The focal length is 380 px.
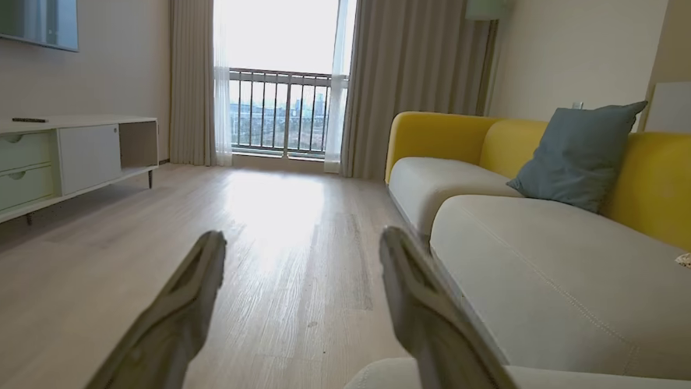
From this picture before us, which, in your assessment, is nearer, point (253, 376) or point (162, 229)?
point (253, 376)

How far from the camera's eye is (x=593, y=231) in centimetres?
121.1

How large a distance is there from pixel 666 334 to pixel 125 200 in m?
2.40

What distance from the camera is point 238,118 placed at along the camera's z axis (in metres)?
3.73

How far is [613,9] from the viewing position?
2182 millimetres

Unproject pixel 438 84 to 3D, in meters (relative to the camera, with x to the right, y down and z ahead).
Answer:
(0.855, -1.022, 3.708)

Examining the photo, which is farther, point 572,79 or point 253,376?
point 572,79

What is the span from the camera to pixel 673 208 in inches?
49.99

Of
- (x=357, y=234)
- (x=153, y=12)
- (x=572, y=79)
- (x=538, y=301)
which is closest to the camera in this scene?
(x=538, y=301)

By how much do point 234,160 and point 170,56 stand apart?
1117mm

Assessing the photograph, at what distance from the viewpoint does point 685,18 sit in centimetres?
184.1

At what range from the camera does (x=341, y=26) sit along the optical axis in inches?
140.98

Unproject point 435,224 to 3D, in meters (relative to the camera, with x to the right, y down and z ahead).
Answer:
(0.373, 0.125, 1.696)

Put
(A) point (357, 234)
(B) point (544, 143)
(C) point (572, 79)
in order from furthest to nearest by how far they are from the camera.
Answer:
(C) point (572, 79) > (A) point (357, 234) > (B) point (544, 143)

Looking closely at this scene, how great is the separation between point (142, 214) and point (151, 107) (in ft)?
4.78

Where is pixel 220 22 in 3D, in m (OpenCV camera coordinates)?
(-1.127, -1.555, 3.359)

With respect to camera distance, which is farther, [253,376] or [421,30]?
[421,30]

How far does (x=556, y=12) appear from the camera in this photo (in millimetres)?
2733

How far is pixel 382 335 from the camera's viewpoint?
1.21 meters

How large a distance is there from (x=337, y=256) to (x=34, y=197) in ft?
4.32

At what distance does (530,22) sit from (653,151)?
81.85 inches

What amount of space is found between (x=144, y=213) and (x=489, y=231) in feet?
5.64

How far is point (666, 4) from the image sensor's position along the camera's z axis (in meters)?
1.83
